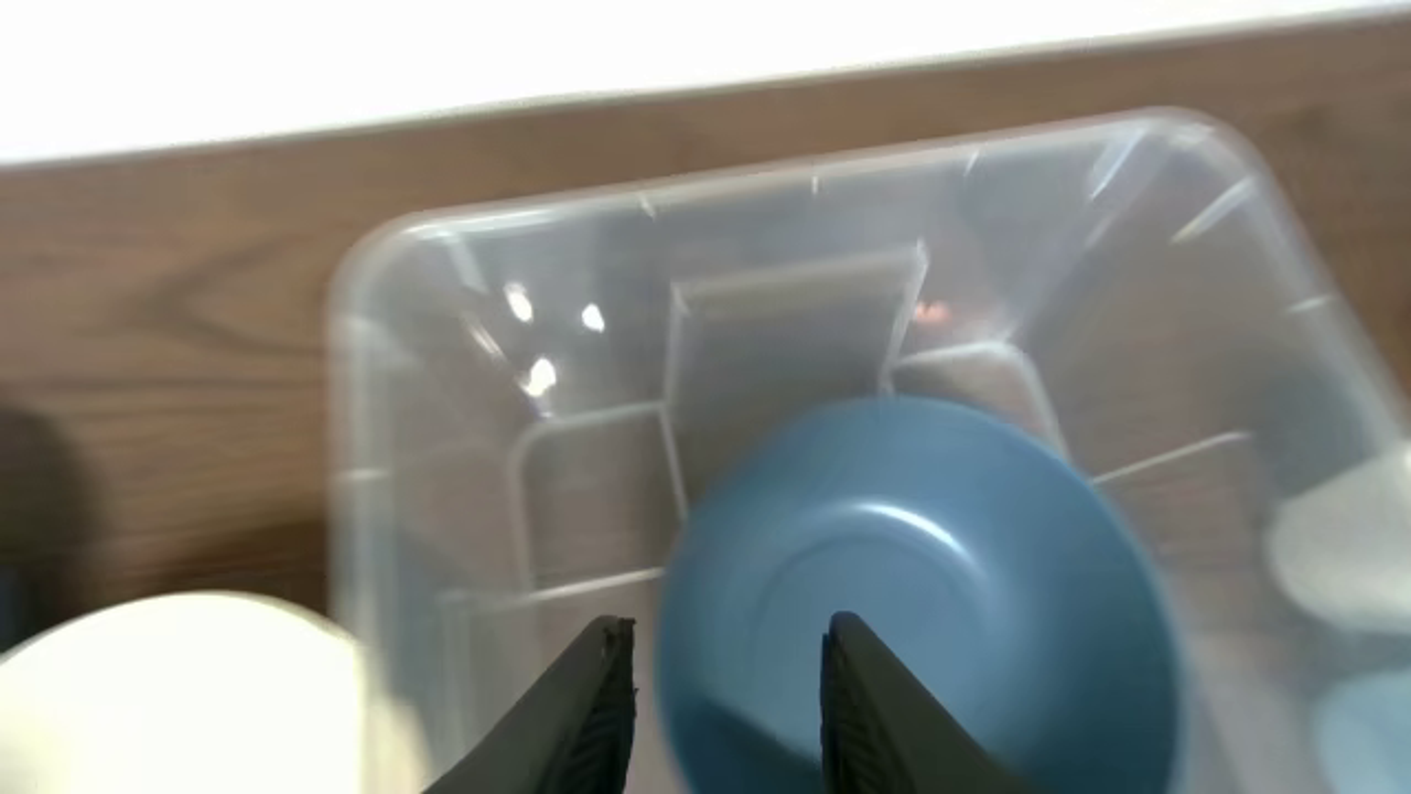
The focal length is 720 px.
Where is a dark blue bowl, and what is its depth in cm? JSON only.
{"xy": [898, 517], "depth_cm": 27.7}
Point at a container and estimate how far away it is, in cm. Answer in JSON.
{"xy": [1061, 276], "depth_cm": 28.3}
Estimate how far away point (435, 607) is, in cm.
19.5
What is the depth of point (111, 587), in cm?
29.1
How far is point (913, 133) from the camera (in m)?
0.399
